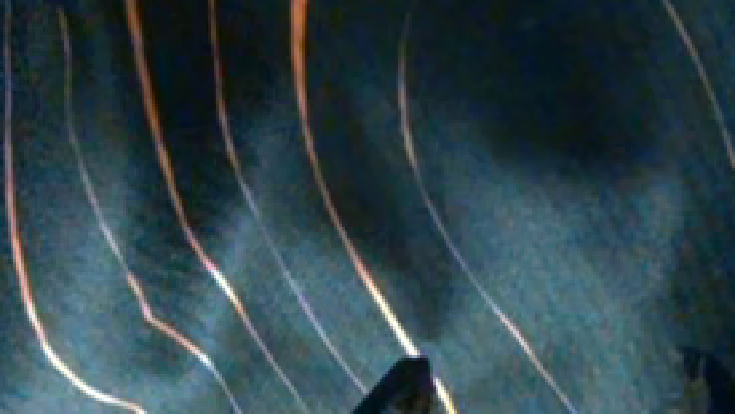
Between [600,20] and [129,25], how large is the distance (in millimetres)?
57

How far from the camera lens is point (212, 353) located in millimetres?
129

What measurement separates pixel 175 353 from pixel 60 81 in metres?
0.04

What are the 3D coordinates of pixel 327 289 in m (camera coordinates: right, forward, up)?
(-0.004, 0.116, -0.010)

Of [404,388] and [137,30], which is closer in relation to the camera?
[404,388]

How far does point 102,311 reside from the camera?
0.13m

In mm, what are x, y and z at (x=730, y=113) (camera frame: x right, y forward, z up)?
(37, 83, 9)

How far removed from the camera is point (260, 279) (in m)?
0.12

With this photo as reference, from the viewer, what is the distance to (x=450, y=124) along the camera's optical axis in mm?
98

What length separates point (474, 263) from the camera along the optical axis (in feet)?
0.34

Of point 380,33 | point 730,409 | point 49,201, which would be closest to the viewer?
point 730,409

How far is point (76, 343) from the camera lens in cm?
13.5

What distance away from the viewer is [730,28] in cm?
7.9

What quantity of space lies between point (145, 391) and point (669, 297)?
0.08 m

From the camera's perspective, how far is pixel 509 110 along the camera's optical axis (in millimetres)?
94

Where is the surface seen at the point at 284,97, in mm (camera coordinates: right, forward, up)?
(-9, 107, 13)

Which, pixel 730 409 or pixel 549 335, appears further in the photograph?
pixel 549 335

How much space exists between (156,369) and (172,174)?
31 mm

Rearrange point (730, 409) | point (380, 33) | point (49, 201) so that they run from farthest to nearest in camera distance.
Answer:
point (49, 201)
point (380, 33)
point (730, 409)

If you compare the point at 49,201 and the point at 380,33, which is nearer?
the point at 380,33

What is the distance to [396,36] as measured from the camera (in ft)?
0.32

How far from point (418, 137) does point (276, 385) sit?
45 mm

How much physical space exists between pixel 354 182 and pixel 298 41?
1.8cm
